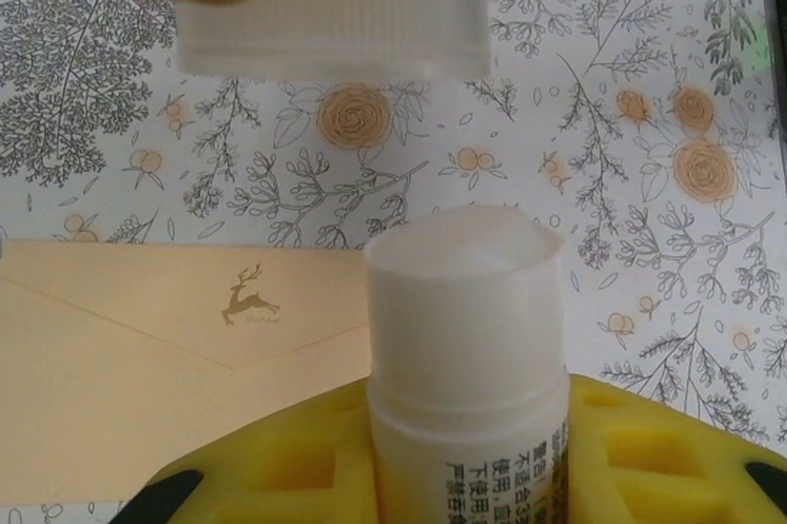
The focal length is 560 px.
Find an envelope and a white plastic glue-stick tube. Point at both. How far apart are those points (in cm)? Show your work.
Envelope: at (140, 351), depth ≈ 24.7 cm
White plastic glue-stick tube: at (468, 380), depth ≈ 5.8 cm
Difference across the image ≈ 15.2 cm
Depth difference = 24.7 - 5.8 = 18.9 cm
Distance = √(difference across the image² + depth difference²) = √(15.2² + 18.9²) = 24.3 cm
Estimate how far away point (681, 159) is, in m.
0.324
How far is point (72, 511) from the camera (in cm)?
22.6
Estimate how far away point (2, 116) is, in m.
0.274
